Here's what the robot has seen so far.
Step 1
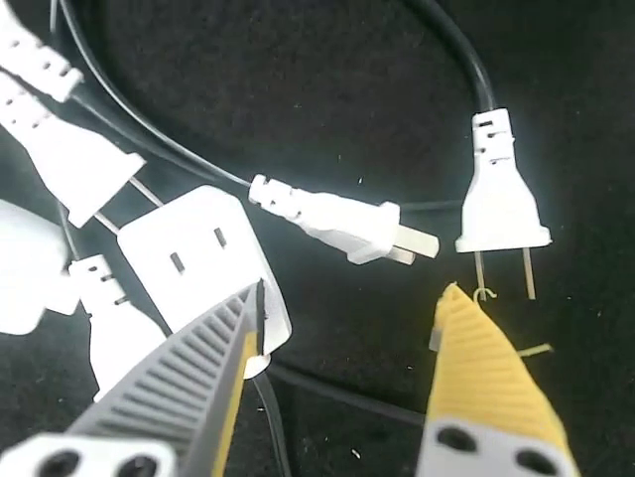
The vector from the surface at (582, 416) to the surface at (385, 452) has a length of 2.9 inches.
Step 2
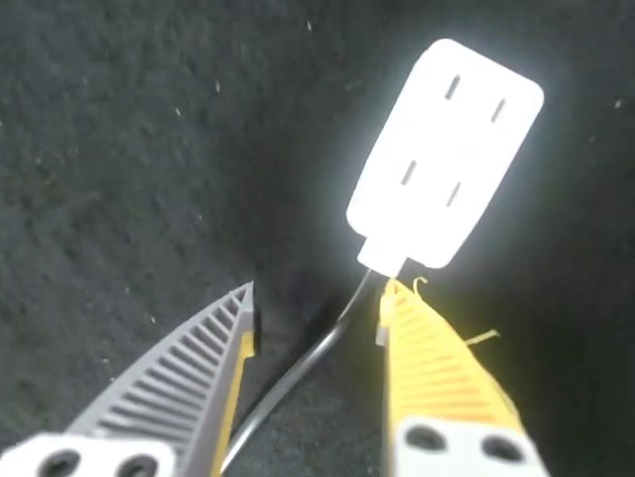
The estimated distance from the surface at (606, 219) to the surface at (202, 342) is 4.7 inches.
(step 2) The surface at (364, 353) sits 5.5 inches from the camera.
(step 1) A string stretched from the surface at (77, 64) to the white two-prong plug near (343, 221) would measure 3.4 inches.
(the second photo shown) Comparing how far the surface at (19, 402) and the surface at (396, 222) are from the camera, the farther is the surface at (19, 402).
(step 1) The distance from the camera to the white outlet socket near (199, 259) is 5.3 inches.
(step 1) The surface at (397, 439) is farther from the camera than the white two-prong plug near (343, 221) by 1.3 inches.
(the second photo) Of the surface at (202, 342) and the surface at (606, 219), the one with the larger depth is the surface at (606, 219).
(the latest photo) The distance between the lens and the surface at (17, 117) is 5.2 inches.
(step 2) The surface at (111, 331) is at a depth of 5.6 inches.
